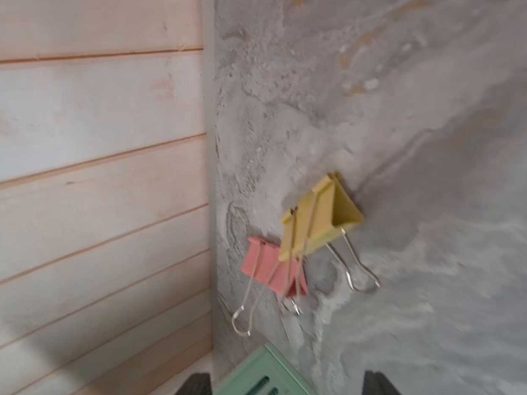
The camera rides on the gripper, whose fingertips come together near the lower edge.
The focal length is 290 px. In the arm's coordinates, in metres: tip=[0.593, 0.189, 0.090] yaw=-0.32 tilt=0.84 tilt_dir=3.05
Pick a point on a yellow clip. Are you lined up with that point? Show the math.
Yellow clip: pixel (322, 216)
Where the gripper would land if lowered vertically: (398, 281)
Offset right in the image ≈ -0.036 m
Offset up in the image ≈ 0.022 m
Image right, in the arm's axes = (cos(yaw), sin(yaw)) = (cos(-0.32), sin(-0.32)) = (0.949, -0.315)
Image up, in the arm's axes = (-sin(yaw), cos(yaw)) = (0.315, 0.949)
Move = offset right * image right + offset up * image up = -0.036 * (0.949, -0.315) + 0.022 * (0.315, 0.949) = (-0.027, 0.032) m
Target = tip + move = (0.593, 0.189) + (-0.027, 0.032) = (0.566, 0.221) m
Length of the move = sqrt((-0.027)^2 + 0.032^2) = 0.042 m
Lined up (within 0.02 m)? 0.042 >= 0.02, so no
